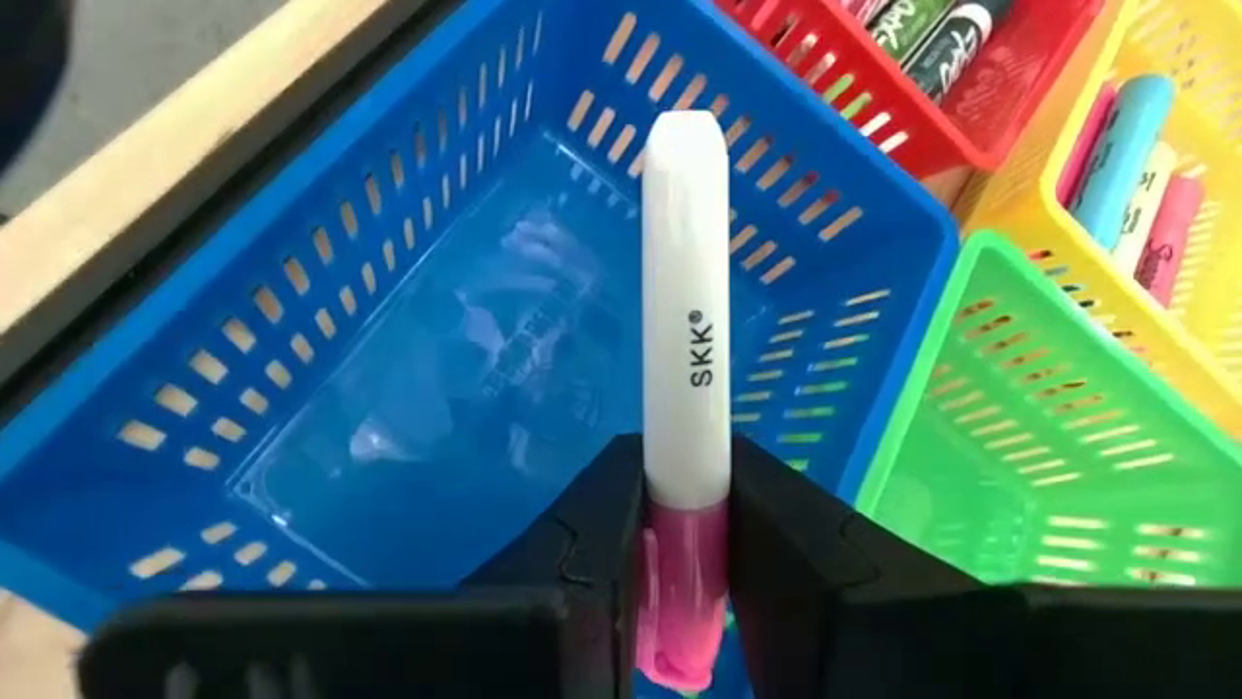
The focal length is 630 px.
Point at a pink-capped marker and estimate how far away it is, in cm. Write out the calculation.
Location: (684, 350)
Edge pixels: (643, 401), (730, 402)
Size in the image = √((730 - 643)² + (402 - 401)²) = 87 px
Actual size ≈ 1.1 cm
Distance = focal length · actual size / size in the image = 630 · 1.1 / 87 = 8.0 cm
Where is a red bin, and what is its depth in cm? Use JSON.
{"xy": [883, 80], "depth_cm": 15.4}
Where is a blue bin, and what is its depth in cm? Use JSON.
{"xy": [352, 313], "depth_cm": 14.0}
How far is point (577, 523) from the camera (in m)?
0.072
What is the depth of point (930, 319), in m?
0.137
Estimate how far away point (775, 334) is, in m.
0.181
